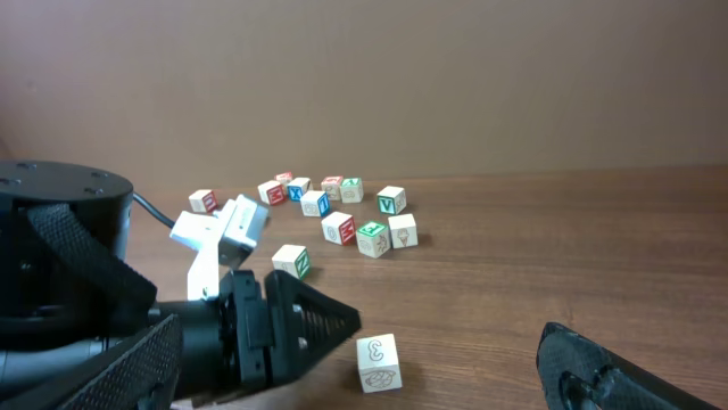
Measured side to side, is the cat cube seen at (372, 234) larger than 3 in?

nope

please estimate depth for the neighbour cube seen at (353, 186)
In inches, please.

Its depth is about 22.5 in.

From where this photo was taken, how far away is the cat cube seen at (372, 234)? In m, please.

It's roughly 0.433 m from the lens.

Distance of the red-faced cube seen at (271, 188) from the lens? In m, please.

Roughly 0.616 m from the viewpoint.

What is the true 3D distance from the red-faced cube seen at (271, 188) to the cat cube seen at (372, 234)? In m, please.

0.253 m or so.

